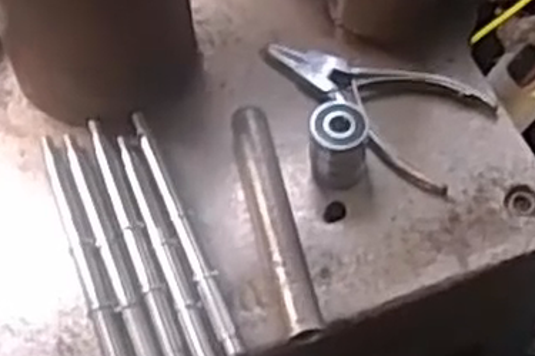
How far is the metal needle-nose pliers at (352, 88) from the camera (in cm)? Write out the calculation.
Opposite edges: (264, 49), (497, 112)
True span across the view ≈ 14.2 cm
Span in pixels = √((497 − 264)² + (112 − 49)²) = 241 px
Focal length ≈ 1000 px
Distance from the camera = focal length × true span / span in pixels = 1000 × 14.2 / 241 = 58.9 cm
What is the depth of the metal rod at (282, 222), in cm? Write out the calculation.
Opposite edges: (241, 107), (306, 337)
True span across the view ≈ 13.0 cm
Span in pixels = √((306 − 241)² + (337 − 107)²) = 239 px
Distance from the camera = focal length × true span / span in pixels = 1000 × 13.0 / 239 = 54.4 cm
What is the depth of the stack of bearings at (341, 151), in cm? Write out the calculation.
Opposite edges: (337, 100), (337, 191)
True span across the view ≈ 5.1 cm
Span in pixels = 191 − 100 = 91 px
Distance from the camera = focal length × true span / span in pixels = 1000 × 5.1 / 91 = 56.0 cm
